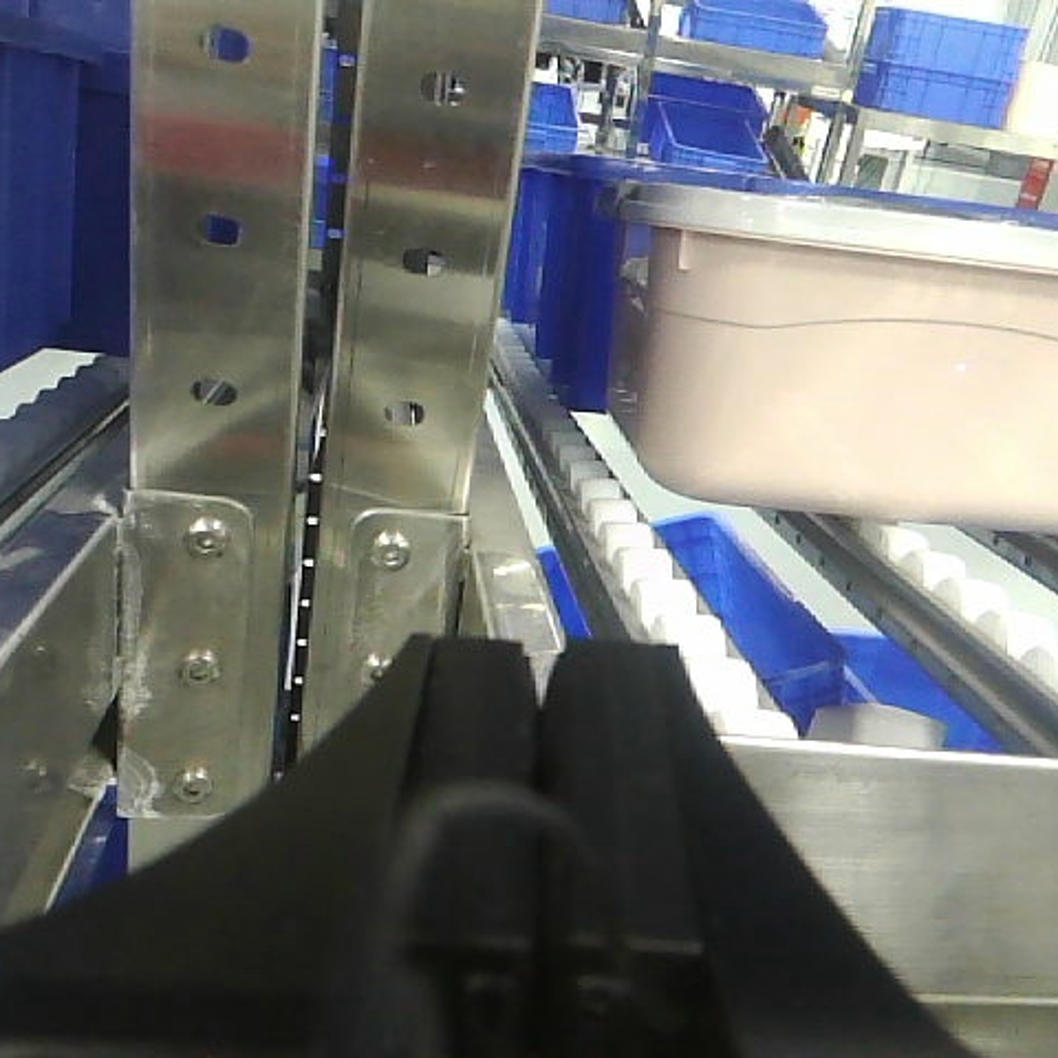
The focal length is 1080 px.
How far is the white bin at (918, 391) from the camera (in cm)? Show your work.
Physical span ~ 15.7 cm
Edge pixels: (905, 519), (938, 217)
Span in the image = sqrt((938 - 905)**2 + (519 - 217)**2) = 304 px
Distance = focal length * physical span / span in the image = 1080 * 15.7 / 304 = 55.8 cm
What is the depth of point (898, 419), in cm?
55.6
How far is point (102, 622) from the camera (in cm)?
31.9
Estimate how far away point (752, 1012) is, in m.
0.061
